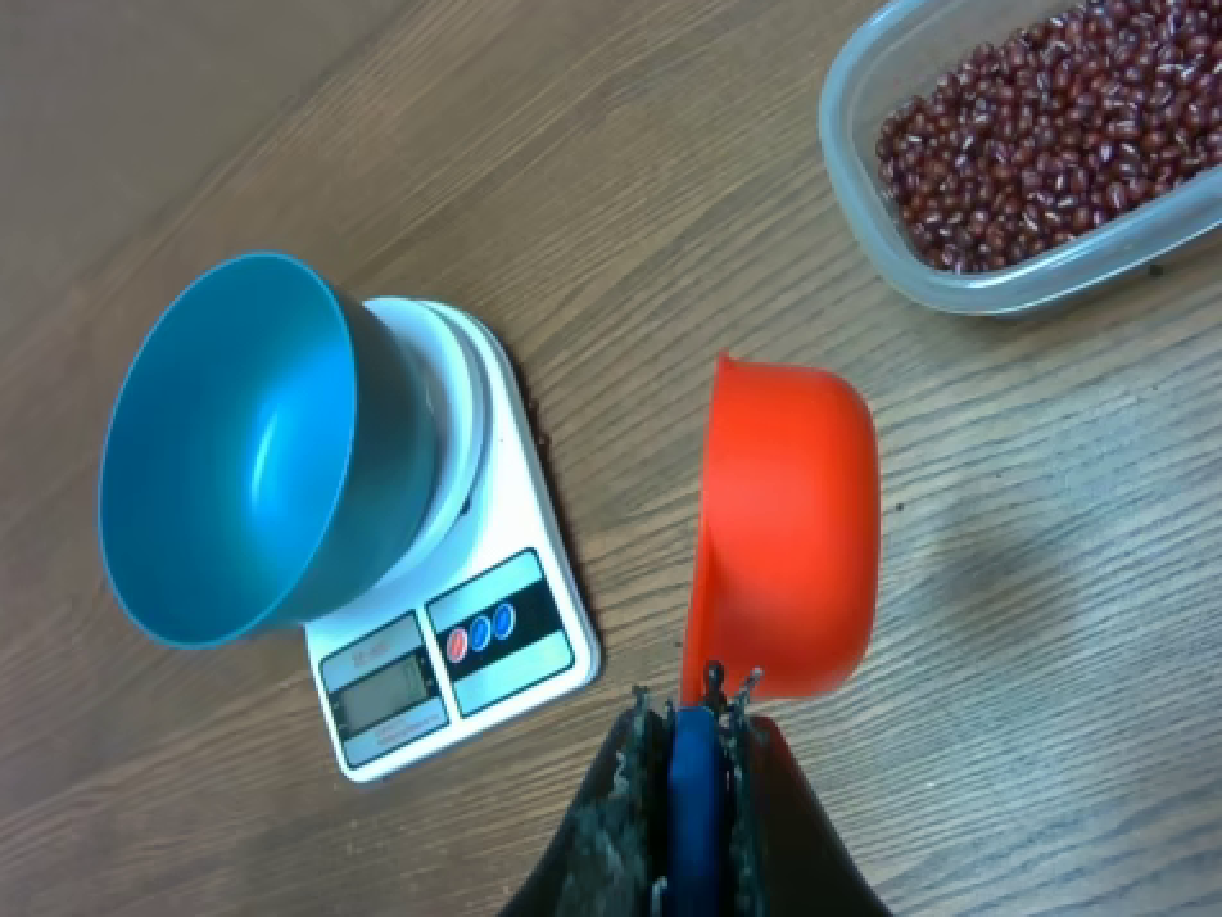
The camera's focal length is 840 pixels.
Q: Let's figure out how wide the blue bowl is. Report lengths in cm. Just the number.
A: 16.7
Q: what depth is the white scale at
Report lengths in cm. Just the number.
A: 37.5
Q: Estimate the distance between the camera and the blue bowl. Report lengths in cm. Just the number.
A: 42.2
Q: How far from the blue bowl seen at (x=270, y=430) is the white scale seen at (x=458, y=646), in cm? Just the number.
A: 15.5
